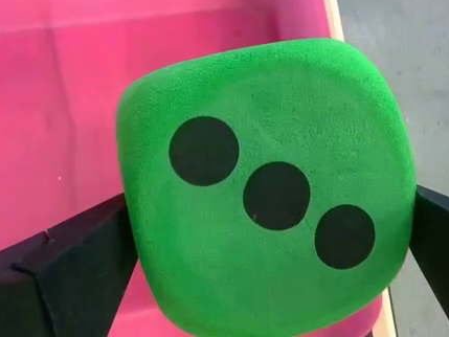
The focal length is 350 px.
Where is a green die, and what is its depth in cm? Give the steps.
Pixel: (267, 162)
Opposite edges: (131, 218), (412, 164)
Size in pixels = √((412 - 131)² + (218 - 164)²) = 286 px
Actual size ≈ 7.5 cm
Distance from the camera = focal length · actual size / size in pixels = 350 · 7.5 / 286 = 9.2 cm
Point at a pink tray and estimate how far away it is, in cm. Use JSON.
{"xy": [42, 32], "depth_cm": 19.5}
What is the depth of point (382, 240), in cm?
9.3
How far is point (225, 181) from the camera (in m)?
0.088
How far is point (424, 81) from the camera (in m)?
1.150
